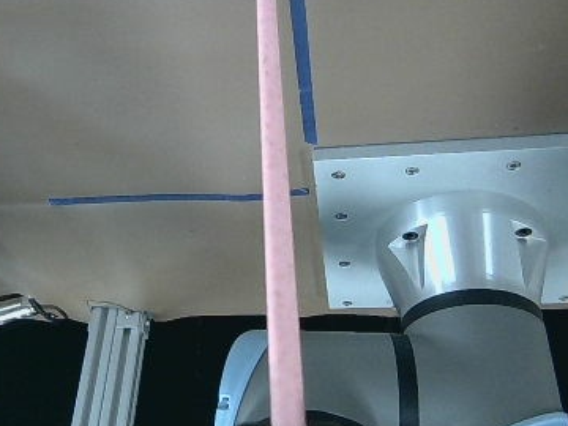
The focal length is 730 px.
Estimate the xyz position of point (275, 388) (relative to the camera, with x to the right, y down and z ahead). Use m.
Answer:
(-0.002, 0.037, 0.155)

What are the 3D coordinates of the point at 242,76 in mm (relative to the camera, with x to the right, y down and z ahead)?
(-31, -101, 536)

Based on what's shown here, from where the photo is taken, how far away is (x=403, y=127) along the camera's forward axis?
1.901ft

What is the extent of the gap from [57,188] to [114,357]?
24.0cm

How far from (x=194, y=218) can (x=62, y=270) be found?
0.188 meters

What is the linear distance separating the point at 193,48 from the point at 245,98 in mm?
61

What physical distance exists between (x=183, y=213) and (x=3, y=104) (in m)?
0.194

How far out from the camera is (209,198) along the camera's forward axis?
66.2 centimetres

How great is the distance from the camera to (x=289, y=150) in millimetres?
605

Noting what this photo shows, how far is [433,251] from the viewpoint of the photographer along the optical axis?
2.035 feet

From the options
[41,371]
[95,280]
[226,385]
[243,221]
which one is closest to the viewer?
[226,385]

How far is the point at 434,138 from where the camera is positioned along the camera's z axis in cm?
59.0

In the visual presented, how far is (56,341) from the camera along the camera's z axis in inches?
34.37

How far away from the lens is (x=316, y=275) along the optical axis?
0.769 meters

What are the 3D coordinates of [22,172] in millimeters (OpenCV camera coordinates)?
(-233, -36, 639)

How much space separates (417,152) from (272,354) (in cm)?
45.6

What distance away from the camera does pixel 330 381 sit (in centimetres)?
54.9

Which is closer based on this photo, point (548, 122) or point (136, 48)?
point (136, 48)

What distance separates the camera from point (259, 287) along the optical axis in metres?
0.795

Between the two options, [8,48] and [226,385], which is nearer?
[8,48]

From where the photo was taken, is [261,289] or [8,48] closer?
[8,48]

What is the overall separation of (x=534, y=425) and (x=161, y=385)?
17.51 inches

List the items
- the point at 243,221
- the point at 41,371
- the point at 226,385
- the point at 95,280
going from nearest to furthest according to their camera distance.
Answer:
the point at 226,385 < the point at 243,221 < the point at 95,280 < the point at 41,371
